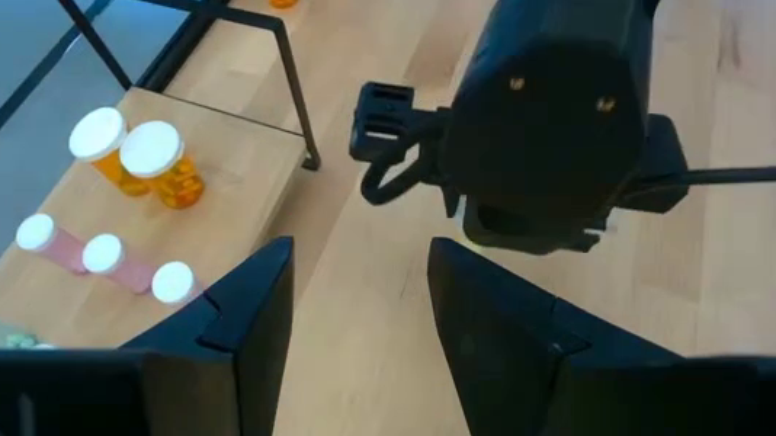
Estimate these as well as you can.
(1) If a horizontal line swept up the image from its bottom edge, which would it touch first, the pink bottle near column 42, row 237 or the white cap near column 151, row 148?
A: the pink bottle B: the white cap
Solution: A
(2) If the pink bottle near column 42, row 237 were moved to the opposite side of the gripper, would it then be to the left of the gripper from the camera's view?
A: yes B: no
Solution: B
